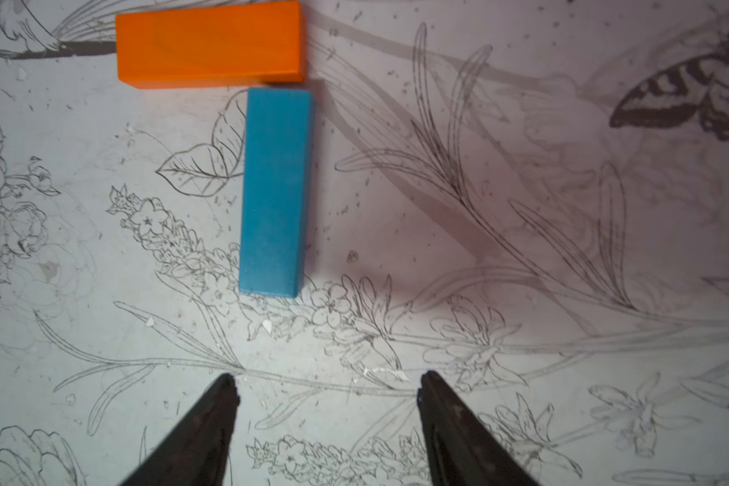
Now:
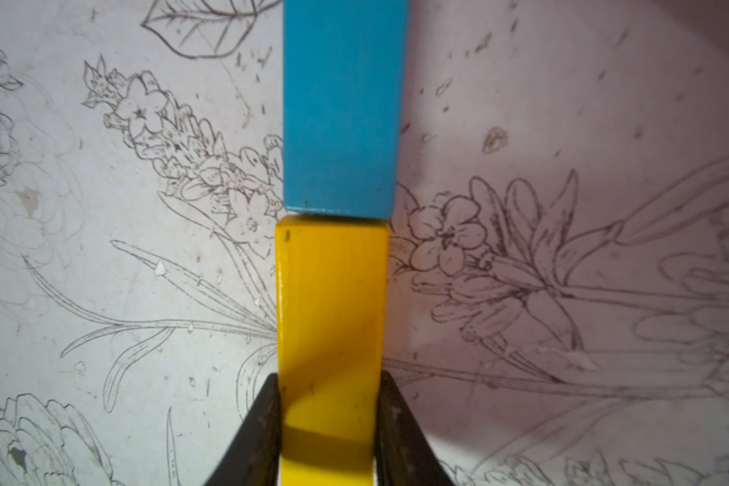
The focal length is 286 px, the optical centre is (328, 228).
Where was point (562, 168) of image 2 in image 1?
[384, 273]
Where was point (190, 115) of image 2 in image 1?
[182, 226]
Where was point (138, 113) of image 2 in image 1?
[146, 221]
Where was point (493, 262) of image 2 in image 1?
[355, 320]
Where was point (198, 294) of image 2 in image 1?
[176, 339]
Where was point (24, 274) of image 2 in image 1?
[32, 325]
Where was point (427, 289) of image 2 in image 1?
[322, 336]
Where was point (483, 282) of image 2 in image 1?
[350, 332]
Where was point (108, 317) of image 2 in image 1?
[103, 357]
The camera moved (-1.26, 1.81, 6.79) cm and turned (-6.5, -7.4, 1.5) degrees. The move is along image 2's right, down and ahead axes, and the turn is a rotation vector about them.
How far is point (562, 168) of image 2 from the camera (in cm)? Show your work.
In image 1: (384, 273)
Lens distortion: small
Corrected for the turn = (384, 273) rotated by (6.5, 7.4, -1.5) degrees = (424, 239)
Shift in x = 424 − 562 = -138 px
Pixels from centre = 424 − 328 = 96 px
Depth = (focal length × move right − pixels from centre × move ahead) / shift = (286 × (-1.26) − 96 × 6.79) / (-138) = (-360.36 − 651.84) / (-138) = -1012.2 / (-138) = 7.3 cm
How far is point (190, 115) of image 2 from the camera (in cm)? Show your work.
In image 1: (182, 226)
Lens distortion: small
Corrected for the turn = (182, 226) rotated by (6.5, 7.4, -1.5) degrees = (225, 198)
Shift in y = 198 − 115 = 83 px
Pixels from centre = 198 − 228 = -30 px
Depth = (focal length × move down − pixels from centre × move ahead) / shift = (286 × 1.81 − (-30) × 6.79) / 83 = (517.66 − (-203.7)) / 83 = 721.36 / 83 = 8.7 cm
